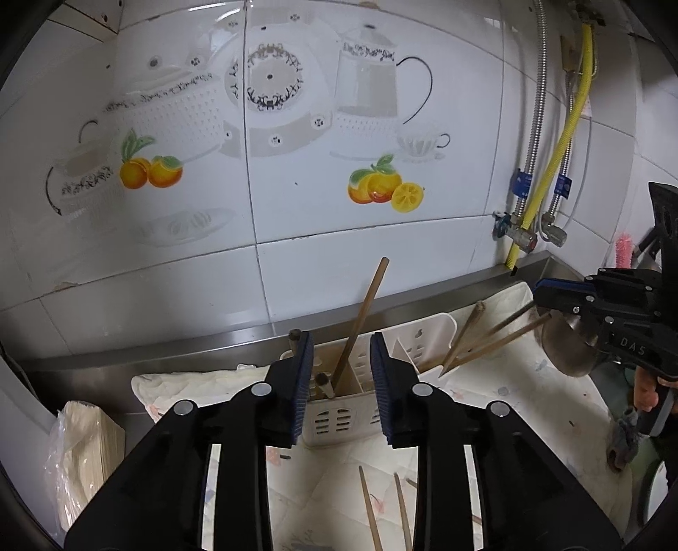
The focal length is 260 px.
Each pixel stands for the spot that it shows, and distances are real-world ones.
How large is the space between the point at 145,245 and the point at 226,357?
6.25 inches

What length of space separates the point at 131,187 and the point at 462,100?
0.371 metres

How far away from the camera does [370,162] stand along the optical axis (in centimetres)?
25.3

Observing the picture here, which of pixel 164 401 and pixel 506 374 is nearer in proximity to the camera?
pixel 164 401

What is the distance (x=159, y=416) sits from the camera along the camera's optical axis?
25.5 cm

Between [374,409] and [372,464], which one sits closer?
[374,409]

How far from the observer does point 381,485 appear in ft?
0.774

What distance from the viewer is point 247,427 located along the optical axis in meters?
0.062

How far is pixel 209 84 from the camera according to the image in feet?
0.509

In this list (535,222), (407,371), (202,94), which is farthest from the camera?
(535,222)

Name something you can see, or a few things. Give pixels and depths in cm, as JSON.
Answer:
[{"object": "white slotted utensil holder", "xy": [335, 418], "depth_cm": 23.1}, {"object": "steel backsplash ledge", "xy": [237, 339], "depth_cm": 28.9}]

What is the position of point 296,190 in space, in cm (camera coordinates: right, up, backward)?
(-4.4, 8.1, -24.2)

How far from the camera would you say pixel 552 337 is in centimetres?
36.8

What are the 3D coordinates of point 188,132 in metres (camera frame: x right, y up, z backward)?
(-0.132, 0.122, -0.172)

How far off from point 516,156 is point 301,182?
34.5 cm

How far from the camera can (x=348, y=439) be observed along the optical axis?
11.00 inches

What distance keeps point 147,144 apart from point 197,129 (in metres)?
0.050

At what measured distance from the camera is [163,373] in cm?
25.4
